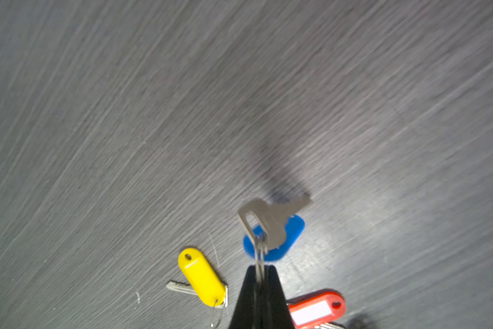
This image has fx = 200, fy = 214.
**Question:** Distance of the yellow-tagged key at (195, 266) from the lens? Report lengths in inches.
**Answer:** approximately 5.9 in

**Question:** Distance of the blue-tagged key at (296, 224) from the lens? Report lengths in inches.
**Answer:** approximately 4.8 in

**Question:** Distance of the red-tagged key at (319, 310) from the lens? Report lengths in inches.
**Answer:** approximately 5.8 in

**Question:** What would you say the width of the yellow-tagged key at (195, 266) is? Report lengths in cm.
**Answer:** approximately 2.1 cm

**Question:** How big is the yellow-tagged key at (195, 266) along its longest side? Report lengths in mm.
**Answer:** approximately 50 mm

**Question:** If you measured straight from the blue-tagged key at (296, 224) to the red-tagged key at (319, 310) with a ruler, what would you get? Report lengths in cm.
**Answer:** approximately 7.4 cm

